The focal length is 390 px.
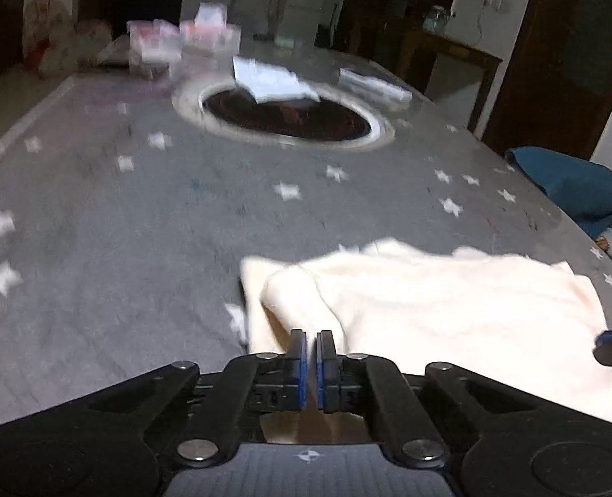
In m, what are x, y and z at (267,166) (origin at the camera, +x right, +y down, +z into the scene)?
(-0.036, -0.077, 0.358)

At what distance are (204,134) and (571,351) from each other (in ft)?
1.285

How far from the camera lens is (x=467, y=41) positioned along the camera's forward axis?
241.9 centimetres

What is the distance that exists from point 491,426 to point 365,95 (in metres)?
0.688

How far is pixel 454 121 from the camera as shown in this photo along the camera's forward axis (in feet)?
2.187

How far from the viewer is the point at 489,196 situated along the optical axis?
0.417 meters

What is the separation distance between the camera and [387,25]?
213.2cm

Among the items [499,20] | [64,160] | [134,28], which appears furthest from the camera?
[499,20]

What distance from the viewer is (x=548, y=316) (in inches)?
8.79

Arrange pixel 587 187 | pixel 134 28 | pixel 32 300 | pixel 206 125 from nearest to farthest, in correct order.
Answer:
pixel 32 300, pixel 206 125, pixel 134 28, pixel 587 187

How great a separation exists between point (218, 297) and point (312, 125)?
335 mm

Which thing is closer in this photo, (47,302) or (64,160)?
(47,302)

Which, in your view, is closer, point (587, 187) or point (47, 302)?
point (47, 302)

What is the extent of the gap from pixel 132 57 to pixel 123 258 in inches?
23.33

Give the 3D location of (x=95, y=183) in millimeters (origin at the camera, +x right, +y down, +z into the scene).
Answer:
(-174, -54, 283)

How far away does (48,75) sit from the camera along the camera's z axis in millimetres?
2473

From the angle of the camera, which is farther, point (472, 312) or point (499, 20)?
point (499, 20)

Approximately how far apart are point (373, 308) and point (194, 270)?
111 millimetres

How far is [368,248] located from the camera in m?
0.267

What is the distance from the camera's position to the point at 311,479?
2.13 inches

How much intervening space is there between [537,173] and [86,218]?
4.338ft

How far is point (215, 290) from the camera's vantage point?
0.221 metres

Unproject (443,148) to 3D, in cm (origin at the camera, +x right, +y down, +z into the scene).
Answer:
(19.8, -14.4, 51.9)
